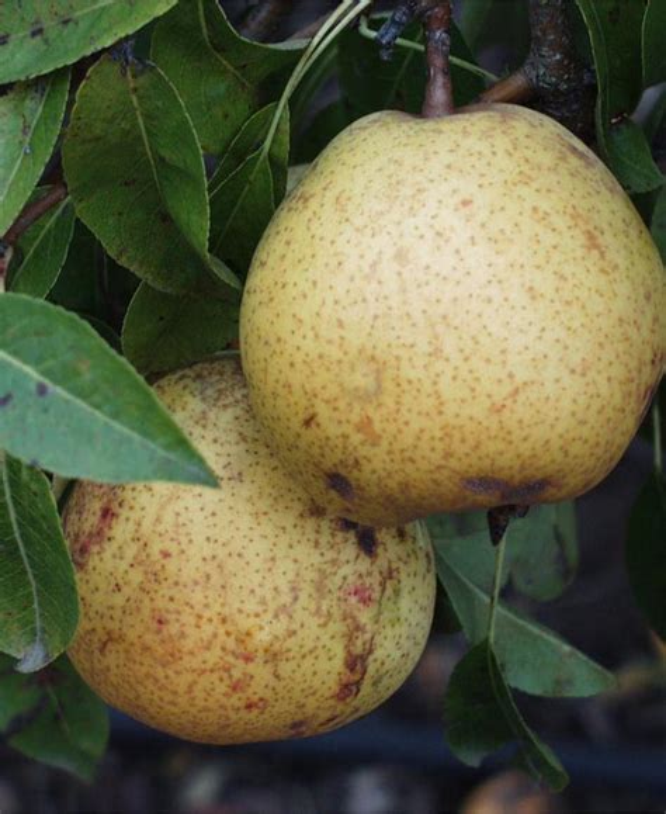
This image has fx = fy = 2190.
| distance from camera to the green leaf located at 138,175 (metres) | 0.42 |
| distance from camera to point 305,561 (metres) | 0.44 |
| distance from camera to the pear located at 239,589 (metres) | 0.43 |
